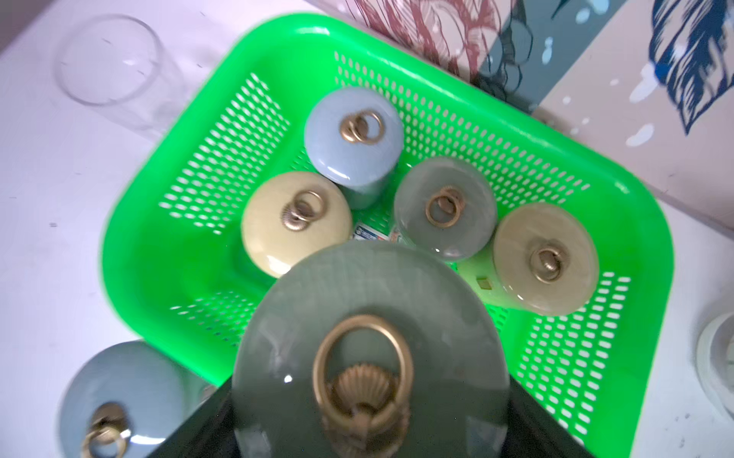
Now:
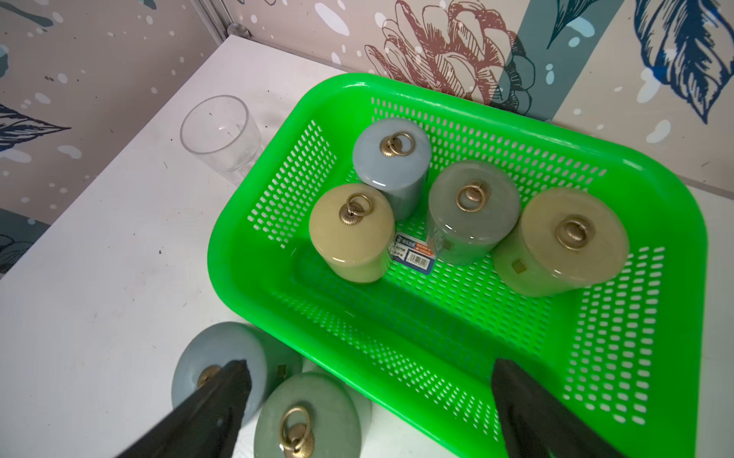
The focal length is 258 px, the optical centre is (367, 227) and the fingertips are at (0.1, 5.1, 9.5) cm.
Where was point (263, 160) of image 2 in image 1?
[181, 126]
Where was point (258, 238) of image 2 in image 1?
[178, 228]
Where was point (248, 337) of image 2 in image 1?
[162, 363]
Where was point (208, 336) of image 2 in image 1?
[106, 363]
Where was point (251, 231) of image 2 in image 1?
[167, 220]
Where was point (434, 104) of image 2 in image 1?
[412, 75]
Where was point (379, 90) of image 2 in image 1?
[344, 44]
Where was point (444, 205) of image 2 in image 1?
[411, 213]
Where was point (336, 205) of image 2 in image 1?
[278, 202]
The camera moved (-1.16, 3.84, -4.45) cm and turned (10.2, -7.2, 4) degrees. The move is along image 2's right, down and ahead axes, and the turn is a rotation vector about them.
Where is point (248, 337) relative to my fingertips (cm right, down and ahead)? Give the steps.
Same point in image 1: (162, 363)
Lens distortion: small
Without the rotation = (162, 363) rotated by (-10.2, 7.2, -4) degrees = (202, 426)
Parallax in y = 426 − 337 = 89 px
Pixels from centre = 426 − 227 = 199 px
Depth = (focal length × move down − pixels from centre × move ahead) / parallax = (258 × 3.84 − 199 × (-4.45)) / 89 = (990.72 − (-885.55)) / 89 = 1876.27 / 89 = 21.1 cm
Right of the camera ≈ -9.7 cm
Down from the camera ≈ 8.5 cm
Offset = (right, down, depth) − fingertips = (-9.7, 8.5, 21.1) − (0.1, 5.1, 9.5) = (-9.8, 3.4, 11.6) cm
Between the fingers? no
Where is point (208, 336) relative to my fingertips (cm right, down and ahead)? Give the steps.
Same point in image 1: (106, 363)
Lens distortion: small
Without the rotation = (106, 363) rotated by (-10.2, 7.2, -4) degrees = (150, 426)
Parallax in y = 426 − 336 = 90 px
Pixels from centre = 426 − 227 = 199 px
Depth = (focal length × move down − pixels from centre × move ahead) / parallax = (258 × 3.84 − 199 × (-4.45)) / 90 = (990.72 − (-885.55)) / 90 = 1876.27 / 90 = 20.8 cm
Right of the camera ≈ -12.8 cm
Down from the camera ≈ 8.3 cm
Offset = (right, down, depth) − fingertips = (-12.8, 8.3, 20.8) − (0.1, 5.1, 9.5) = (-12.9, 3.2, 11.3) cm
Between the fingers? no
